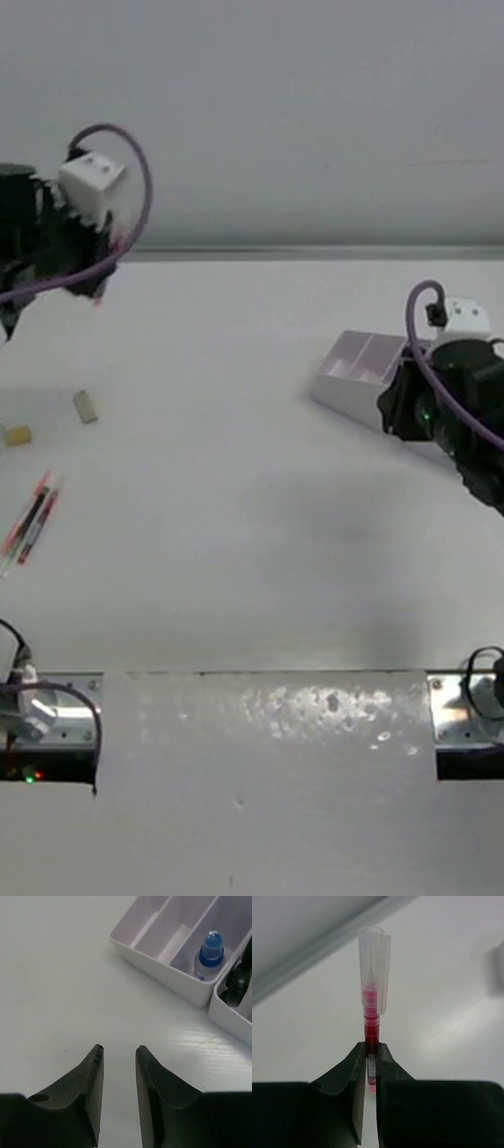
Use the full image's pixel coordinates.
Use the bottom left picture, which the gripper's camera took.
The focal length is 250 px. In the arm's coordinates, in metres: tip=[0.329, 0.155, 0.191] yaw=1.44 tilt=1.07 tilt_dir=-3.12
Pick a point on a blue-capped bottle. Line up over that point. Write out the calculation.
Blue-capped bottle: pixel (208, 954)
Going straight down, the gripper lands at: (160, 1058)
Error right in the picture ≈ 0.063 m
Error up in the picture ≈ 0.090 m
Picture right, in the arm's axes = (cos(yaw), sin(yaw)) = (cos(1.44), sin(1.44)) = (0.130, 0.991)
Picture up, in the arm's axes = (-sin(yaw), cos(yaw)) = (-0.991, 0.130)
Move = error right × picture right + error up × picture up = 0.063 × (0.130, 0.991) + 0.090 × (-0.991, 0.130) = (-0.081, 0.074) m
Goal = tip + move = (0.329, 0.155) + (-0.081, 0.074) = (0.248, 0.229) m
Length of the move = √((-0.081)² + 0.074²) = 0.110 m
Lined up before the move (within 0.02 m)? 0.110 ≥ 0.02, so no
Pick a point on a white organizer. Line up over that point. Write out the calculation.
White organizer: pixel (171, 971)
Going straight down, the gripper lands at: (160, 1058)
Error right in the picture ≈ 0.027 m
Error up in the picture ≈ 0.081 m
Picture right, in the arm's axes = (cos(yaw), sin(yaw)) = (cos(1.44), sin(1.44)) = (0.130, 0.991)
Picture up, in the arm's axes = (-sin(yaw), cos(yaw)) = (-0.991, 0.130)
Move = error right × picture right + error up × picture up = 0.027 × (0.130, 0.991) + 0.081 × (-0.991, 0.130) = (-0.077, 0.037) m
Goal = tip + move = (0.329, 0.155) + (-0.077, 0.037) = (0.252, 0.192) m
Length of the move = √((-0.077)² + 0.037²) = 0.085 m
Lined up before the move (within 0.02 m)? 0.085 ≥ 0.02, so no
